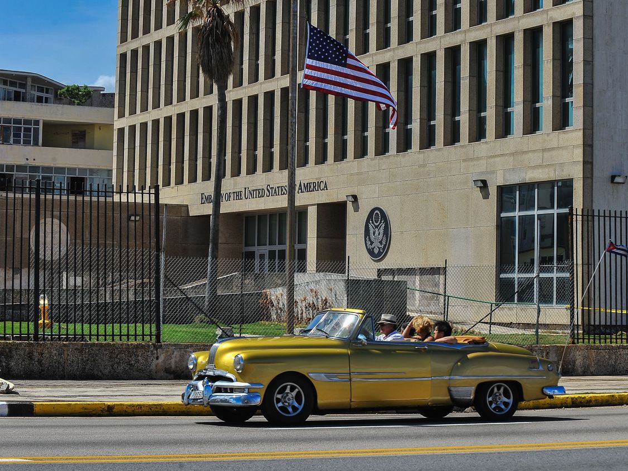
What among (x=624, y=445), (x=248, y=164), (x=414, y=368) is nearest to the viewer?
(x=624, y=445)

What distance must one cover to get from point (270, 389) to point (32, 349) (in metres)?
7.28

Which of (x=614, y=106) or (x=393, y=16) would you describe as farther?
(x=393, y=16)

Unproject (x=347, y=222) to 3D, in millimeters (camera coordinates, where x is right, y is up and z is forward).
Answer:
(1309, 513, 39877)

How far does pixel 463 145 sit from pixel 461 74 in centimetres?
252

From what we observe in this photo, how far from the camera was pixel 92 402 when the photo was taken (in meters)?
13.9

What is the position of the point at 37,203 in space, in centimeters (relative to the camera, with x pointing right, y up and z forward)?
(-482, 56, 1779)

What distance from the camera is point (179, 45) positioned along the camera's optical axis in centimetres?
5062

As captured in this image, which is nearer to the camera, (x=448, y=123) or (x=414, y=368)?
(x=414, y=368)

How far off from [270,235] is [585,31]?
19.1 m

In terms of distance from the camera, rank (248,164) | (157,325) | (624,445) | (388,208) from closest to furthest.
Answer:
(624,445)
(157,325)
(388,208)
(248,164)

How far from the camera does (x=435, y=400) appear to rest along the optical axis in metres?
12.8

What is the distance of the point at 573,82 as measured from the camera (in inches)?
1234

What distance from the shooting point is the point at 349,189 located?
39596mm

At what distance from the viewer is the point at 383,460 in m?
9.05

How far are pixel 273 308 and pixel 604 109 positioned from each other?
11.9 meters

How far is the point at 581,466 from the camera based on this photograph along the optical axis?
8.71m

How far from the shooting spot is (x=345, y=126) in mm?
41096

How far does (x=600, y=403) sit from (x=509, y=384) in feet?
12.0

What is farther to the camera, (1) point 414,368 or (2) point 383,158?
(2) point 383,158

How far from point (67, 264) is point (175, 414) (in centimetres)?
633

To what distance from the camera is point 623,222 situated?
101ft

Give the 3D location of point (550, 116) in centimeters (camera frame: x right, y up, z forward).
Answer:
(742, 373, 3204)
